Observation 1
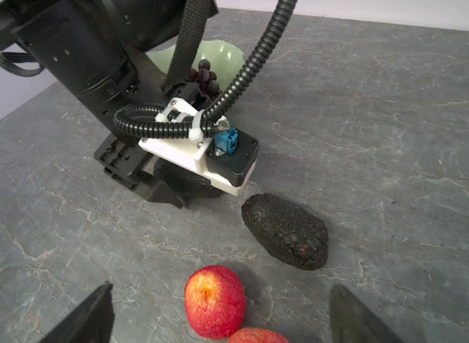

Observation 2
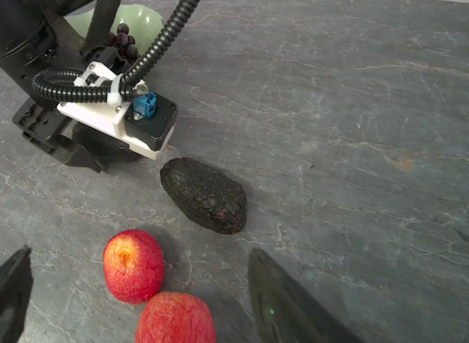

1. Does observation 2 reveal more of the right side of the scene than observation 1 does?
yes
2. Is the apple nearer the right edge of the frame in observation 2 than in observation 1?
no
